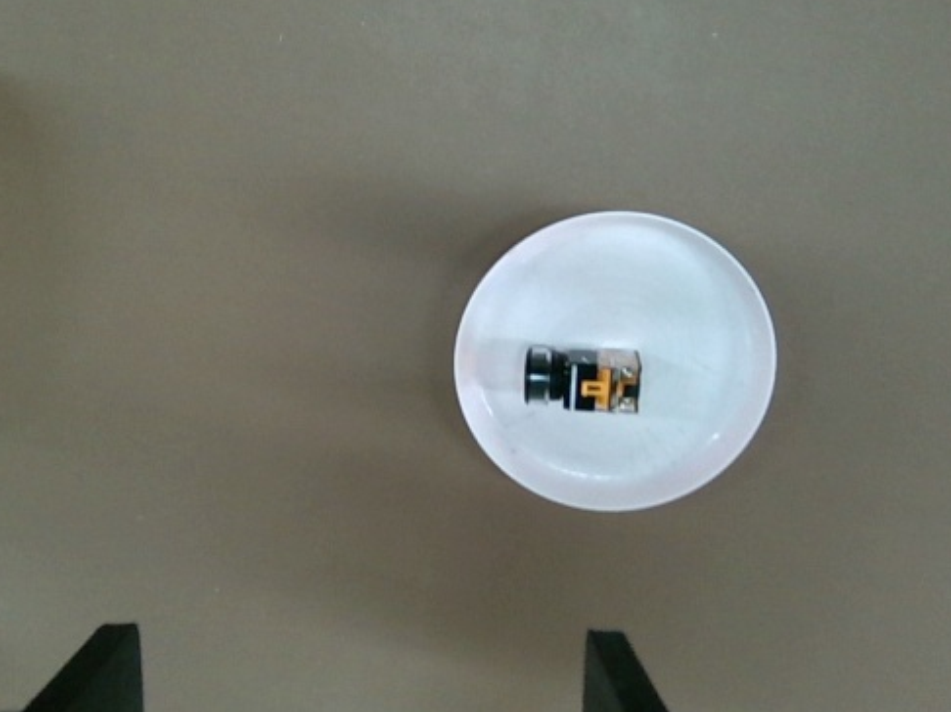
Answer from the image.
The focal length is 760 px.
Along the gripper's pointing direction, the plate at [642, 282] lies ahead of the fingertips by 11.2 inches.
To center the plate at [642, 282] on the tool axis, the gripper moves 5.6 inches to the right and 3.1 inches up.
